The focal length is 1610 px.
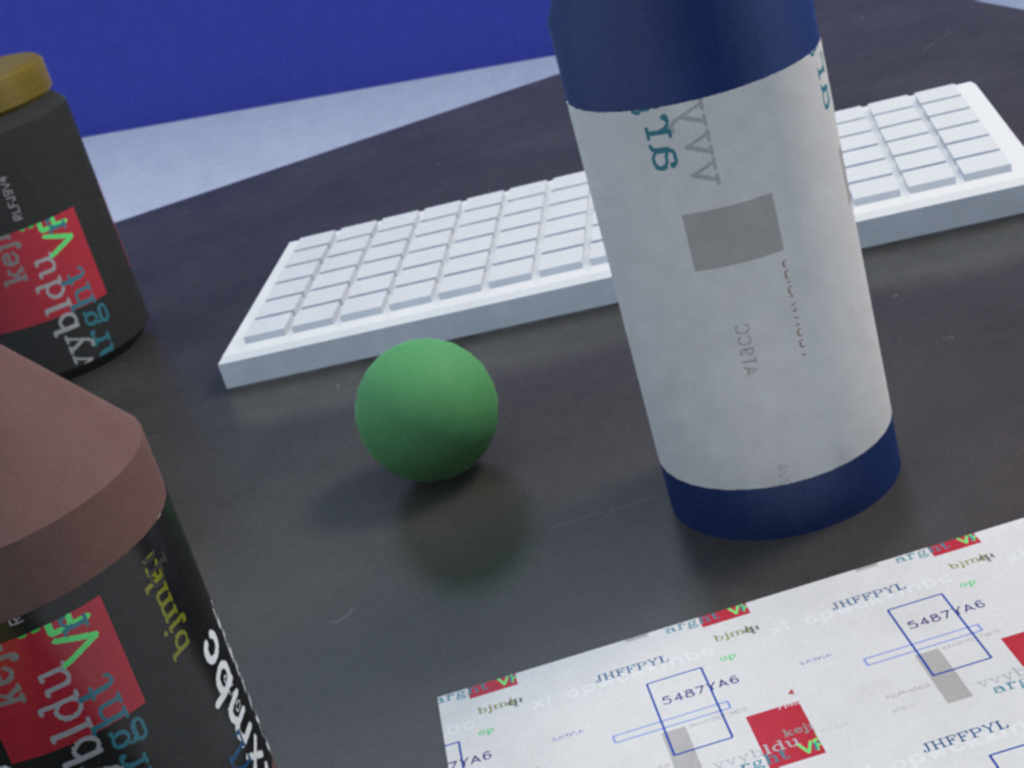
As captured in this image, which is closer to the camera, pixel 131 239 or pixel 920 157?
pixel 920 157

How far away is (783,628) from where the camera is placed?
367 millimetres

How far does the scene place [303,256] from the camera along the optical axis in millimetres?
675

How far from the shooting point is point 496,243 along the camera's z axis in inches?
24.88

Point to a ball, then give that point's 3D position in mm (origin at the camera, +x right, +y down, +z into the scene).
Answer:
(426, 410), at (-24, 8, 459)

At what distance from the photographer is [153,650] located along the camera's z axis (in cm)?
30.7

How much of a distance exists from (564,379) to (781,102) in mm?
183

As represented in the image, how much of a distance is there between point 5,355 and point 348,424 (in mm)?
243

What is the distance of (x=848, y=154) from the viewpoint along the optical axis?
60.7 cm

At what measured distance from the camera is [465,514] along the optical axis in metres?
0.460

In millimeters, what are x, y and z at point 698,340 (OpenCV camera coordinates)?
(45, -10, 384)

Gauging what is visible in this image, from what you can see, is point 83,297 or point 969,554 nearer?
point 969,554

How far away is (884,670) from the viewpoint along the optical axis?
1.125 feet

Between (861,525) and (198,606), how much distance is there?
0.551 feet

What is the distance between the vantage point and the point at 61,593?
0.292m

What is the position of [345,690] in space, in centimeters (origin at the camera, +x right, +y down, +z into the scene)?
(-4.1, 7.5, 39.2)

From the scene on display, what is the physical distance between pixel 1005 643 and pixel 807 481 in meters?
0.071

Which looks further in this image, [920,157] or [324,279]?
[324,279]
